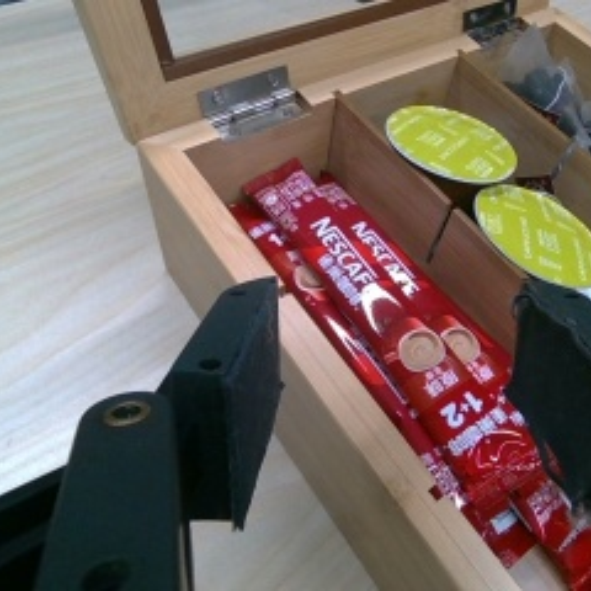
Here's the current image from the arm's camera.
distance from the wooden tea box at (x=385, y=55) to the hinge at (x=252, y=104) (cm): 7
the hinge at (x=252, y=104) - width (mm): 20
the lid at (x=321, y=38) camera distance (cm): 21
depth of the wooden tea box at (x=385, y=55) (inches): 9
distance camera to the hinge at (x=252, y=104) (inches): 8
